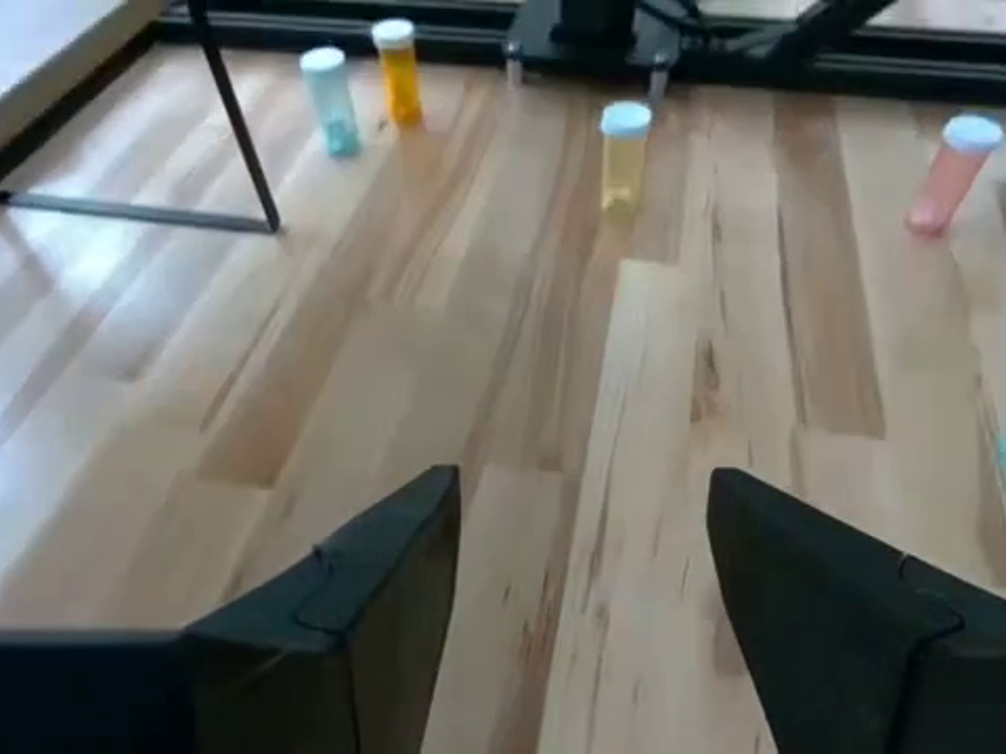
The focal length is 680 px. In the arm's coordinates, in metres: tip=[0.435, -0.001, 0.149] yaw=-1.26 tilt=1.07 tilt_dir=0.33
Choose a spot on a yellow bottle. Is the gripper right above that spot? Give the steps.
Yellow bottle: at (625, 118)
Spot straight below the gripper: (578, 745)
Error right in the image ≈ 0.034 m
Error up in the image ≈ 0.286 m
Image right, in the arm's axes = (cos(yaw), sin(yaw)) = (cos(-1.26), sin(-1.26)) = (0.306, -0.952)
Image up, in the arm's axes = (-sin(yaw), cos(yaw)) = (0.952, 0.306)
Move = error right × image right + error up × image up = 0.034 × (0.306, -0.952) + 0.286 × (0.952, 0.306) = (0.283, 0.055) m
Target = tip + move = (0.435, -0.001) + (0.283, 0.055) = (0.718, 0.054) m
Distance to move = √(0.283² + 0.055²) = 0.288 m
Lined up (within 0.02 m)? 0.288 ≥ 0.02, so no
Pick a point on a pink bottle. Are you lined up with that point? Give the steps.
Pink bottle: at (975, 135)
Spot straight below the gripper: (578, 745)
Error right in the image ≈ 0.213 m
Error up in the image ≈ 0.268 m
Image right, in the arm's axes = (cos(yaw), sin(yaw)) = (cos(-1.26), sin(-1.26)) = (0.306, -0.952)
Image up, in the arm's axes = (-sin(yaw), cos(yaw)) = (0.952, 0.306)
Move = error right × image right + error up × image up = 0.213 × (0.306, -0.952) + 0.268 × (0.952, 0.306) = (0.320, -0.121) m
Target = tip + move = (0.435, -0.001) + (0.320, -0.121) = (0.755, -0.122) m
Distance to move = √(0.320² + (-0.121)²) = 0.342 m
Lined up (within 0.02 m)? 0.342 ≥ 0.02, so no
